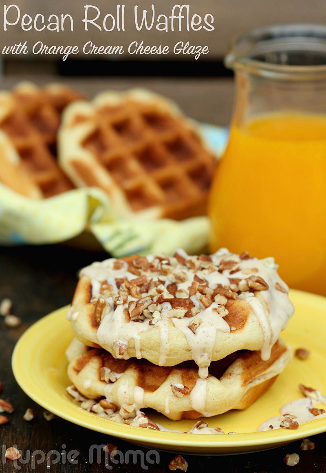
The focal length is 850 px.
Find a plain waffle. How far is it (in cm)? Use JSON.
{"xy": [175, 380], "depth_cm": 39.7}
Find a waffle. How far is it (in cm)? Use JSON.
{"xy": [181, 307], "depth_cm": 39.7}
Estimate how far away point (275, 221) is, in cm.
53.1
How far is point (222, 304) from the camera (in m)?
0.399
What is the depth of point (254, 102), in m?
0.553
